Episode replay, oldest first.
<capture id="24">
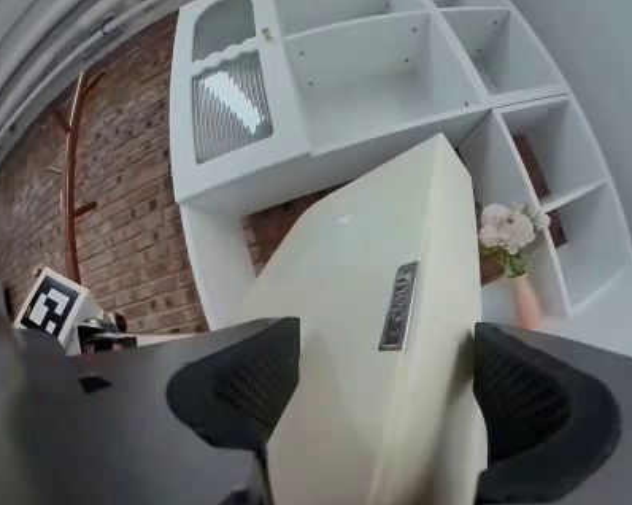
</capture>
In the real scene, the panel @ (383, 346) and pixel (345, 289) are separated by 3.9 centimetres, point to point.
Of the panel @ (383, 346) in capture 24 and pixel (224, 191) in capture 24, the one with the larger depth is pixel (224, 191) in capture 24.
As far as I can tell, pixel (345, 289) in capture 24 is 11.4 centimetres from the camera.
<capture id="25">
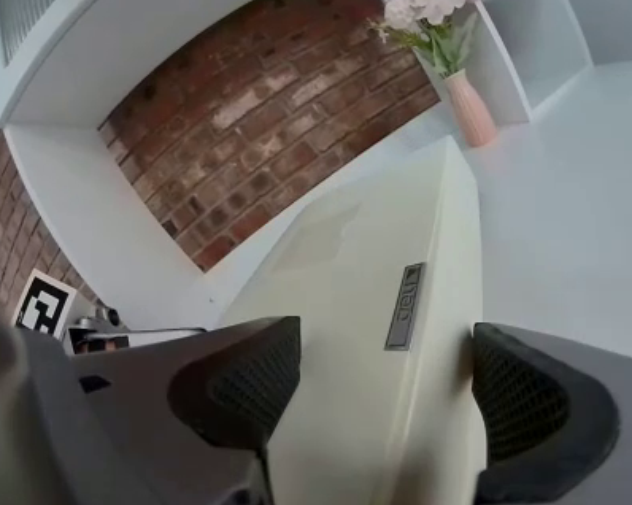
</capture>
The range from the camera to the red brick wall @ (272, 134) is 54.0 centimetres.
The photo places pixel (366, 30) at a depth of 44.1 centimetres.
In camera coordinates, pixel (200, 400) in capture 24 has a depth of 5.5 centimetres.
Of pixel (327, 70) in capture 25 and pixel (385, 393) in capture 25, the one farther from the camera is pixel (327, 70) in capture 25.
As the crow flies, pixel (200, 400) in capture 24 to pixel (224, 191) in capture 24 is 50.9 centimetres.
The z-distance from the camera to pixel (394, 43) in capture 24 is 49.7 centimetres.
